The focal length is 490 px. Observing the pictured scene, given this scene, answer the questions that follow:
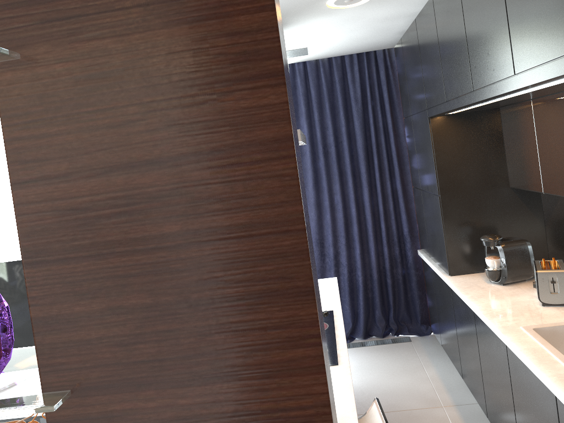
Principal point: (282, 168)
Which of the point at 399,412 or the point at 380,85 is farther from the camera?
the point at 380,85

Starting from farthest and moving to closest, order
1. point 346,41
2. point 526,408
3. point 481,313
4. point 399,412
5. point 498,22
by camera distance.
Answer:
point 346,41 → point 399,412 → point 481,313 → point 526,408 → point 498,22

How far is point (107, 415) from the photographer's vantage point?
46 centimetres

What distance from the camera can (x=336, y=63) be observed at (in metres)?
4.32

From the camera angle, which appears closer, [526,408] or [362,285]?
[526,408]

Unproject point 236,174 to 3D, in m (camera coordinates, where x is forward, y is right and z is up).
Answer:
(0.45, -0.04, -0.01)

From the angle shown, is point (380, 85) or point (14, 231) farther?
point (14, 231)

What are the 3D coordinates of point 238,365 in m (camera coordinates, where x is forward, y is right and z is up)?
(0.45, -0.04, -0.18)

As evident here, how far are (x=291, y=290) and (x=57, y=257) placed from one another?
225 millimetres

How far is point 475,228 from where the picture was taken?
10.9 ft

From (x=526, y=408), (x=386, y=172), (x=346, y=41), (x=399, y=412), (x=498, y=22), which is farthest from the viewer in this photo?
(x=386, y=172)

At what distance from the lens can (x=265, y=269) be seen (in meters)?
0.45

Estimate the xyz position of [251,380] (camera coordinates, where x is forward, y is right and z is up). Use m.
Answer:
(0.45, -0.03, -0.20)

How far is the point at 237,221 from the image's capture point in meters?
0.45

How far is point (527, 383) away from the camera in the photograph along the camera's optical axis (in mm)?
2157

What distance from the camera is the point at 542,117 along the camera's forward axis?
270cm

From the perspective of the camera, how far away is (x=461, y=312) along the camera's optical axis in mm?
3145

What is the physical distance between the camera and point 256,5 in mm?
441

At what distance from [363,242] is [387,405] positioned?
59.0 inches

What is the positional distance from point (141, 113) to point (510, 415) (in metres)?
2.71

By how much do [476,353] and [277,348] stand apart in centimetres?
291

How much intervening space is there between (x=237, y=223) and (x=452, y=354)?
12.0 ft

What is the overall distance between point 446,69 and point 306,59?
1.74 meters
